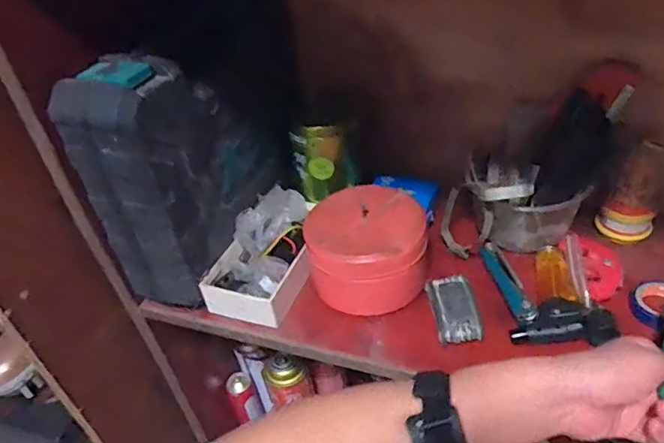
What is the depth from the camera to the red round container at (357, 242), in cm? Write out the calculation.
Opposite edges: (365, 185), (365, 316)
Actual span across the view ≈ 13.9 cm
Span in pixels = 316 − 185 = 131 px
Focal length ≈ 530 px
Depth = focal length × actual span / span in pixels = 530 × 13.9 / 131 = 56.2 cm
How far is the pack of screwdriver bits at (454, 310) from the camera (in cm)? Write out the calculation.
Opposite edges: (445, 277), (463, 343)
Actual span across the view ≈ 6.8 cm
Span in pixels = √((463 − 445)² + (343 − 277)²) = 68 px
Depth = focal length × actual span / span in pixels = 530 × 6.8 / 68 = 53.0 cm
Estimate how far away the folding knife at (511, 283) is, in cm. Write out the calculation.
Opposite edges: (483, 246), (531, 321)
Actual span across the view ≈ 9.2 cm
Span in pixels = √((531 − 483)² + (321 − 246)²) = 89 px
Depth = focal length × actual span / span in pixels = 530 × 9.2 / 89 = 54.8 cm
